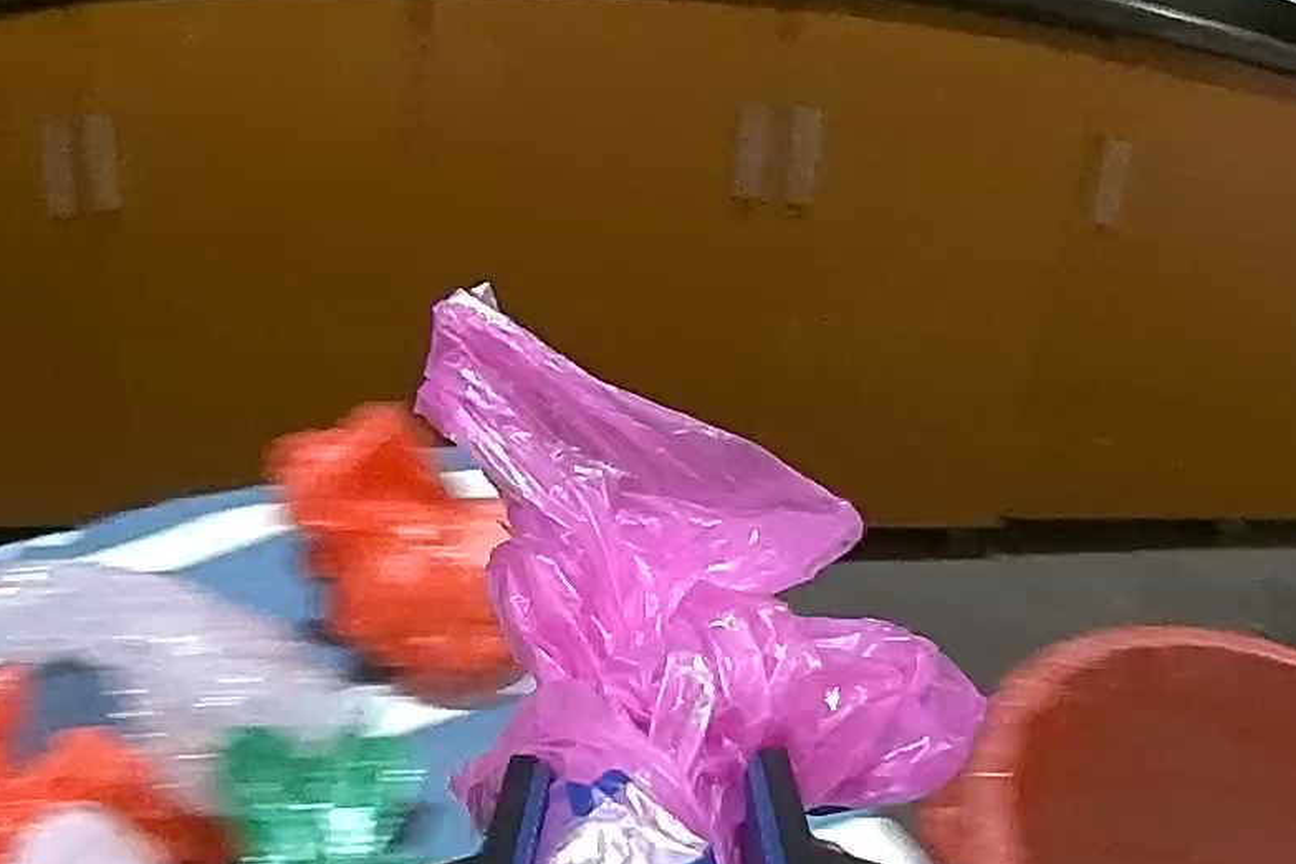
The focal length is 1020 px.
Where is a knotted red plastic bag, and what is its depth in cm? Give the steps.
Pixel: (393, 547)
Edges: (356, 410), (462, 695)
Size in the image = sqrt((462 - 356)^2 + (695 - 410)^2) = 304 px
Actual size: about 10.7 cm
Depth = focal length * actual size / size in the image = 1020 * 10.7 / 304 = 35.9 cm
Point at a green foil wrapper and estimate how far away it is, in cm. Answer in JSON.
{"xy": [320, 815], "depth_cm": 27.3}
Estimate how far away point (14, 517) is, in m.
1.16
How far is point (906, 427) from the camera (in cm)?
123.1
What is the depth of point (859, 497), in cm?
128.0
